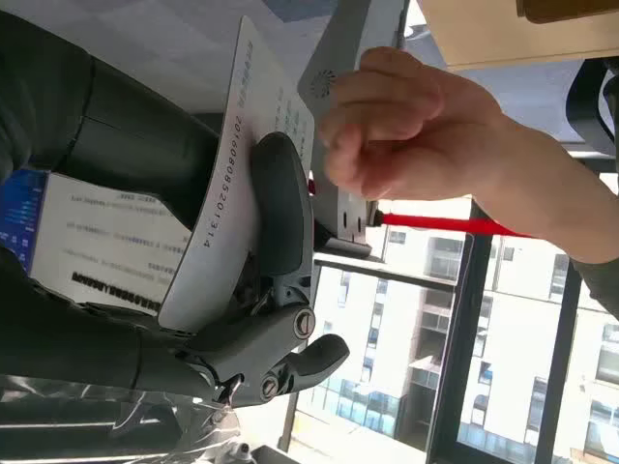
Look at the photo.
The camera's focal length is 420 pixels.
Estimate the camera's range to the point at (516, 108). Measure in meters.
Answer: ~2.71 metres
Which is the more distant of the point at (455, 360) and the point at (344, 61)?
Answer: the point at (455, 360)
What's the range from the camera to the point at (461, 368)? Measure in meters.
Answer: ~3.35 metres
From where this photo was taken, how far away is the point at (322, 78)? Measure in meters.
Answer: ~1.37 metres
